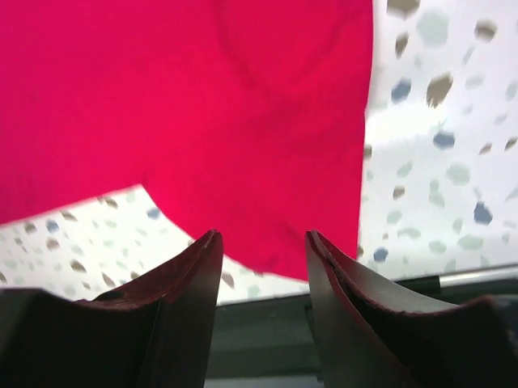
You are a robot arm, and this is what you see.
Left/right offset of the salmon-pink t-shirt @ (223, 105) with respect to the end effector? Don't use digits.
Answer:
left: thirty-three millimetres
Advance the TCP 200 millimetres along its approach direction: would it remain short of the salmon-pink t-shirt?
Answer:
no
